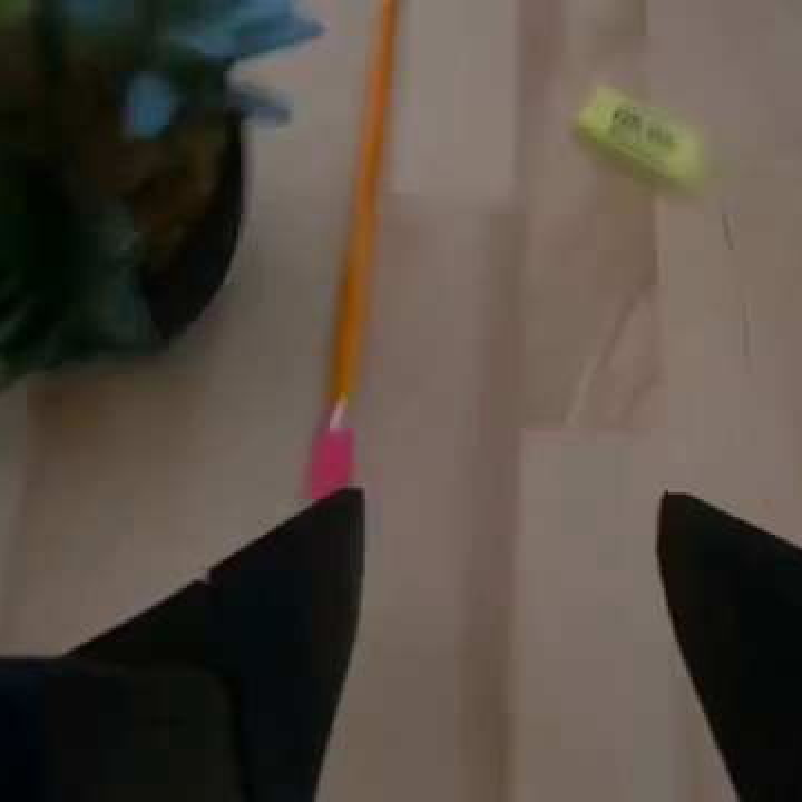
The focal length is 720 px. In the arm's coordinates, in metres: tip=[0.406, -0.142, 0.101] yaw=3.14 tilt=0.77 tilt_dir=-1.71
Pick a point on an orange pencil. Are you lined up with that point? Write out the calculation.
Orange pencil: pixel (333, 455)
Spot straight below the gripper: (450, 621)
Error right in the image ≈ -0.036 m
Error up in the image ≈ 0.047 m
Image right, in the arm's axes = (cos(yaw), sin(yaw)) = (cos(3.14), sin(3.14)) = (-1.000, 0.002)
Image up, in the arm's axes = (-sin(yaw), cos(yaw)) = (-0.002, -1.000)
Move = error right × image right + error up × image up = -0.036 × (-1.000, 0.002) + 0.047 × (-0.002, -1.000) = (0.036, -0.047) m
Target = tip + move = (0.406, -0.142) + (0.036, -0.047) = (0.442, -0.189) m
Distance to move = √(0.036² + (-0.047)²) = 0.059 m
Lined up (within 0.02 m)? 0.059 ≥ 0.02, so no
